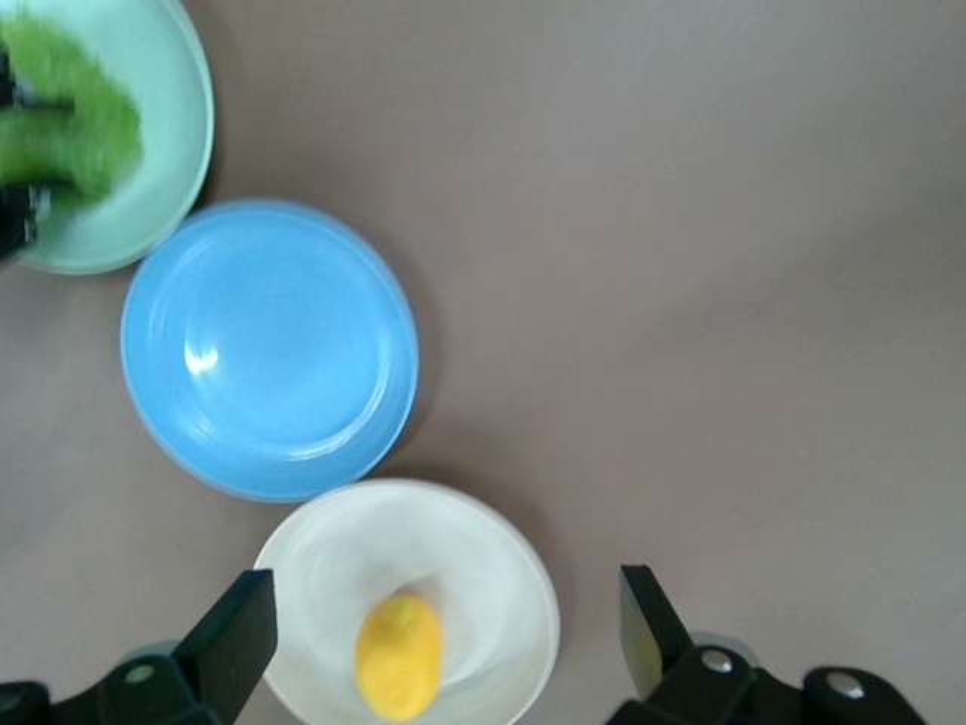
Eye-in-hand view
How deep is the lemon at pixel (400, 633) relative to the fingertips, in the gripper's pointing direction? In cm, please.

21.2 cm.

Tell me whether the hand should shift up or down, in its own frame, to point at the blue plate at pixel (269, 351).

Up.

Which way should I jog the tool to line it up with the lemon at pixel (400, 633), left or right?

Left.

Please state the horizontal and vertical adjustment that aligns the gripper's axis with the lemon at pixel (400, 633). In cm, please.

4.5 cm left, 14.6 cm down.

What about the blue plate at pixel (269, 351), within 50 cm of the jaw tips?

Yes.

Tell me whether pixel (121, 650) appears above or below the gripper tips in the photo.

Below.

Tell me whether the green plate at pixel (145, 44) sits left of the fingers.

Yes.

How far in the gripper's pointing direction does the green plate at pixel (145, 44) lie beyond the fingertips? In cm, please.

23.2 cm.

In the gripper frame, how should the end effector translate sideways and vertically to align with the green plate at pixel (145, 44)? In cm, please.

20.2 cm left, 23.7 cm up.

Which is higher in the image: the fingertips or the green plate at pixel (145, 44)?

The green plate at pixel (145, 44).

